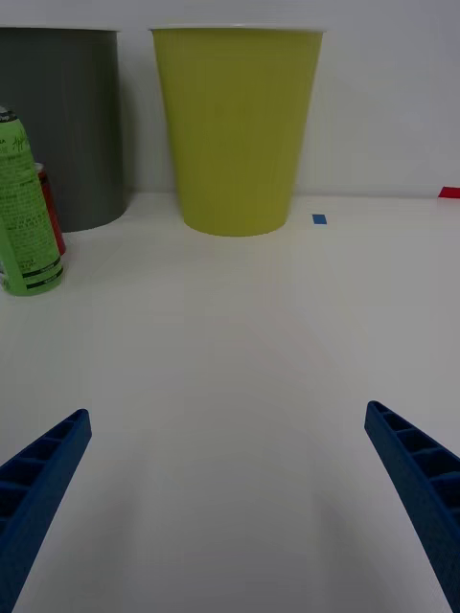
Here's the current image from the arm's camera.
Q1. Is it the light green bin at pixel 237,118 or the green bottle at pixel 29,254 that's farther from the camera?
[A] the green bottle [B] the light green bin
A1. B

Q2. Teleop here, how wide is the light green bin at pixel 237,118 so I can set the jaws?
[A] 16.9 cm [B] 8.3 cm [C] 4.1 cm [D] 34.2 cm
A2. A

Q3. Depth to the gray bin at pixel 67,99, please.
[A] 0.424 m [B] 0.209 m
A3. A

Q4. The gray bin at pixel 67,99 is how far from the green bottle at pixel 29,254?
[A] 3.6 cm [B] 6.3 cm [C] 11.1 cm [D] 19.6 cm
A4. D

